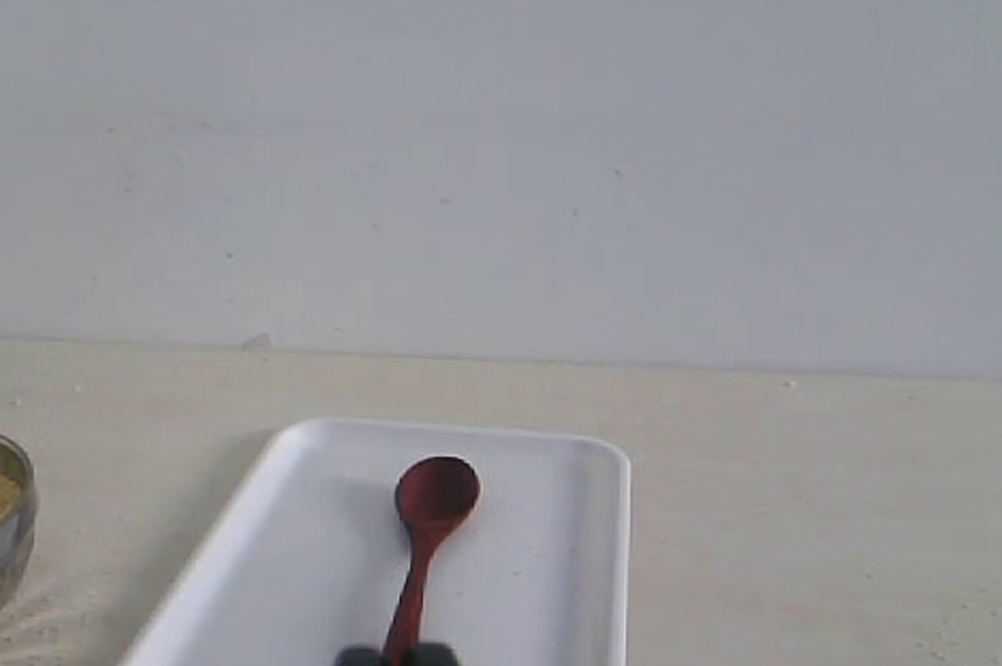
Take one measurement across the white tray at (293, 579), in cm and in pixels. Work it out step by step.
Physical span ≈ 19.7 cm
Edges: (179, 577), (625, 628)
Span in pixels = √((625 − 179)² + (628 − 577)²) = 449 px
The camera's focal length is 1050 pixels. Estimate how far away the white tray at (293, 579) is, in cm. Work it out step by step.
Depth = focal length × physical span ÷ span in pixels = 1050 × 19.7 ÷ 449 = 46.1 cm
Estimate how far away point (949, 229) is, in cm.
60.8
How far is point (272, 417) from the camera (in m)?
0.635
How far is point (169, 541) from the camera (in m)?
0.518
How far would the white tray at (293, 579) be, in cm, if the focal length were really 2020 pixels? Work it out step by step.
Depth = focal length × physical span ÷ span in pixels = 2020 × 19.7 ÷ 449 = 88.6 cm
